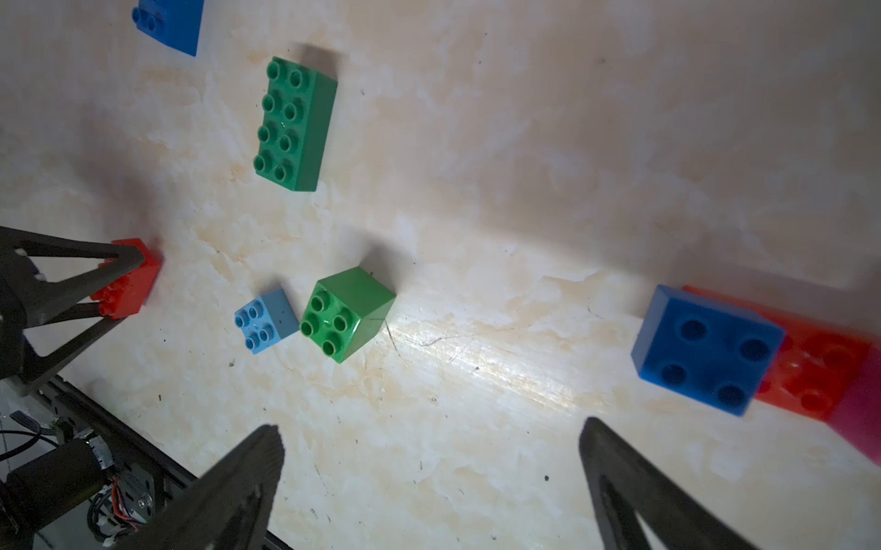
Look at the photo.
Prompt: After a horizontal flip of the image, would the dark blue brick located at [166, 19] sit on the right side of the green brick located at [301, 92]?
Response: yes

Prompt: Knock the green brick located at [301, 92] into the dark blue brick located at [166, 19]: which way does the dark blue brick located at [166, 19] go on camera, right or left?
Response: left

